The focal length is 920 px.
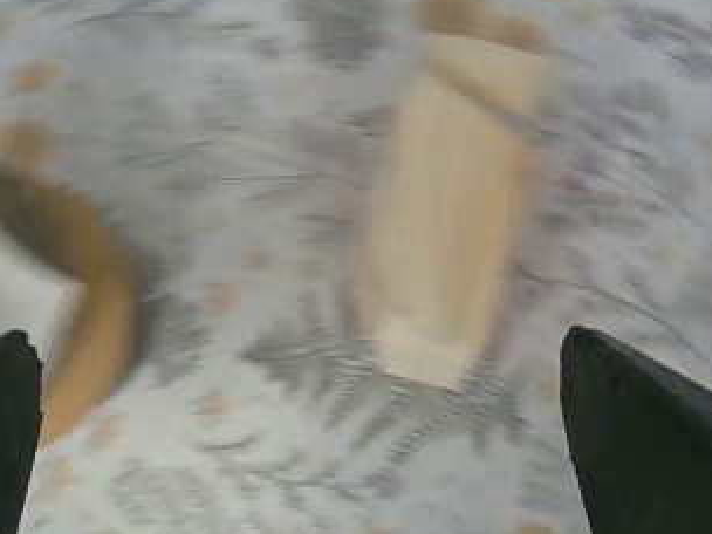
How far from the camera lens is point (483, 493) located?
1.628 ft

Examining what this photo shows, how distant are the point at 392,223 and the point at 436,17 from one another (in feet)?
0.520

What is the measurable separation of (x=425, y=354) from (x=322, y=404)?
6.2 cm

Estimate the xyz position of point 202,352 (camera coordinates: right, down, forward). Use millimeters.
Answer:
(-84, 46, 500)

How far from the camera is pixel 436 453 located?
1.633 feet

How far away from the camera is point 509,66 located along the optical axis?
39.7cm

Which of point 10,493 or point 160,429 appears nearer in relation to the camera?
point 10,493

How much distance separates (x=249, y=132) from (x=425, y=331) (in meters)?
0.151

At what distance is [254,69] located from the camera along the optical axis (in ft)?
1.689

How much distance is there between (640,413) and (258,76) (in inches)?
16.78

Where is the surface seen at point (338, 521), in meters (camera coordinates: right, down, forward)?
(-0.010, 0.135, 0.494)

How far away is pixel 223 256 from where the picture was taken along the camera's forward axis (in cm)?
50.5

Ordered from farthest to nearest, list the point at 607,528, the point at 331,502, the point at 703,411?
the point at 331,502 → the point at 607,528 → the point at 703,411

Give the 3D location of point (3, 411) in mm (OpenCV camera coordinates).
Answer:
(-51, 21, 130)

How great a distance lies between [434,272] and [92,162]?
8.26 inches

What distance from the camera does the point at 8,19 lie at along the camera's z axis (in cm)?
51.5

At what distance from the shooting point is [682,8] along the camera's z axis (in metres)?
0.522

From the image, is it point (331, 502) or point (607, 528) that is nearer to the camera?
point (607, 528)

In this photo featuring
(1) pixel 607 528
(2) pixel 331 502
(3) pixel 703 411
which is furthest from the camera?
(2) pixel 331 502

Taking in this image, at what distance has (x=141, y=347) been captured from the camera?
500 mm

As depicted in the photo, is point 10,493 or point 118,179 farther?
point 118,179

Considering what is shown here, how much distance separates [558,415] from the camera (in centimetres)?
50.1

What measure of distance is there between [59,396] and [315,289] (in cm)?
18.0
